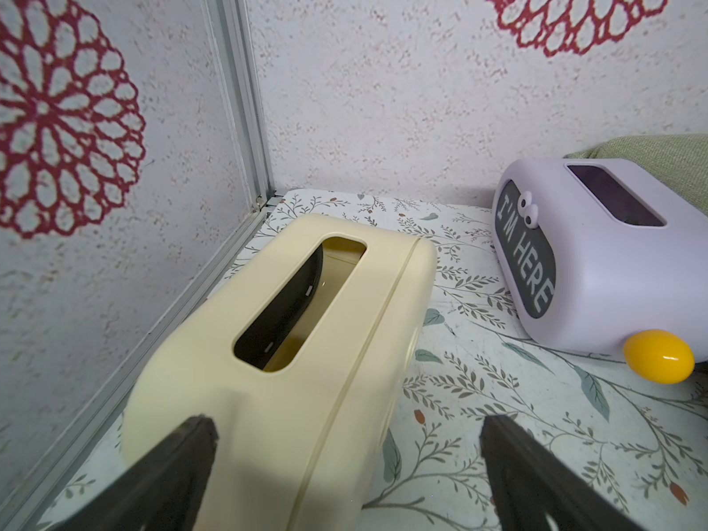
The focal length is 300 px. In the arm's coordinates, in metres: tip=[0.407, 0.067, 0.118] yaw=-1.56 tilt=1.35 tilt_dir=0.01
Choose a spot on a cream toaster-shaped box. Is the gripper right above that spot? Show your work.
Cream toaster-shaped box: at (294, 454)
Going straight down, the gripper lands at: (355, 450)
Offset right in the picture ≈ -0.020 m
Offset up in the picture ≈ -0.002 m
Picture right, in the arm's axes = (cos(yaw), sin(yaw)) = (cos(-1.56), sin(-1.56)) = (0.011, -1.000)
Picture up, in the arm's axes = (-sin(yaw), cos(yaw)) = (1.000, 0.011)
Move = offset right × picture right + offset up × picture up = -0.020 × (0.011, -1.000) + (-0.002) × (1.000, 0.011) = (-0.002, 0.020) m
Goal = tip + move = (0.407, 0.067) + (-0.002, 0.020) = (0.405, 0.087) m
Length of the move = √((-0.002)² + 0.020²) = 0.02010 m
Lined up (within 0.02 m)? 0.02010 ≥ 0.02, so no
